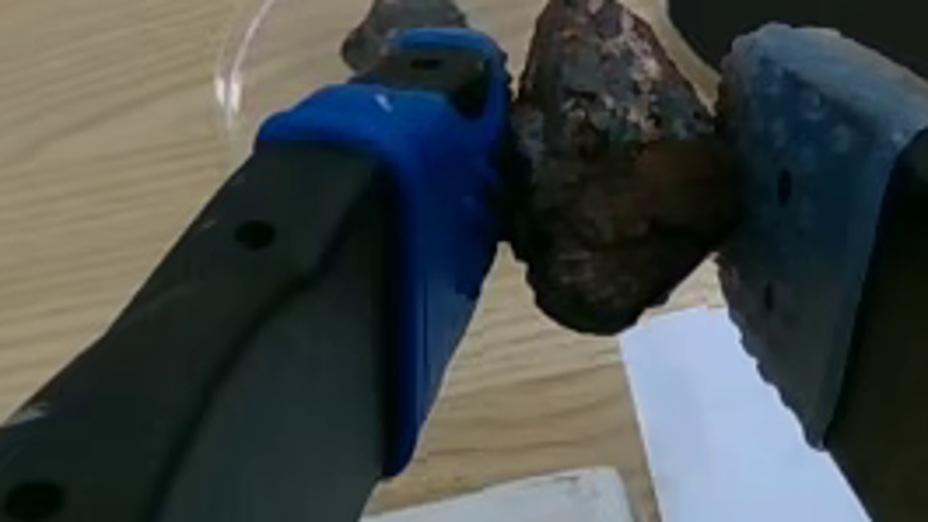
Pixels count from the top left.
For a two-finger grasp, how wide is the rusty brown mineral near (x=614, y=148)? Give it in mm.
23 millimetres

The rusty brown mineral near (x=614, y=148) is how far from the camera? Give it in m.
0.137 metres

